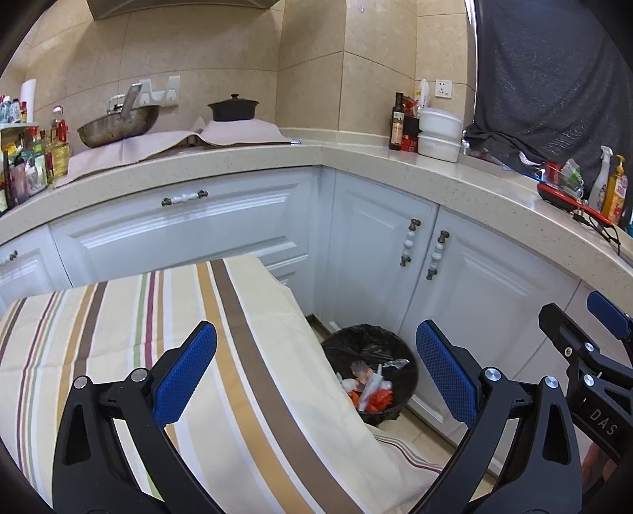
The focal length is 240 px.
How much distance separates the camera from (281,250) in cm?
78.9

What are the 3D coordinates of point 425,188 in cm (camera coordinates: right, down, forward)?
(21.6, -13.7, 44.6)

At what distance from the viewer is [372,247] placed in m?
0.65

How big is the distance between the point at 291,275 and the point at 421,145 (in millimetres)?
703

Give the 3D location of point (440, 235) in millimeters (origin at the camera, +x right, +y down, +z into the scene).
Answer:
(248, -41, 450)

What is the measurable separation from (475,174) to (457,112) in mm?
441

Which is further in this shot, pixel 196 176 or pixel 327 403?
pixel 196 176

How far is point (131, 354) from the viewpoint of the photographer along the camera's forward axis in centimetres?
26.1

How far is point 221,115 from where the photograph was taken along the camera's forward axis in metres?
0.70

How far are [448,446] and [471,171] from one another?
3.096 feet

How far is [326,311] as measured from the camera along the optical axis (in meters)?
0.95

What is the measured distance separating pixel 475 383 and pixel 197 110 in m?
1.21

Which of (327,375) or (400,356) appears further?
(400,356)

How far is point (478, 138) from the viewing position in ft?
2.32

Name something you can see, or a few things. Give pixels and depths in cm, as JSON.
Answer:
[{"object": "bin", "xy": [370, 372], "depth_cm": 58.3}]

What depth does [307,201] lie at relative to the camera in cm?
76.6

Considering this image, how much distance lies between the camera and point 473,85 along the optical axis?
0.71 meters

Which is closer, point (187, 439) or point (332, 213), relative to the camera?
point (187, 439)
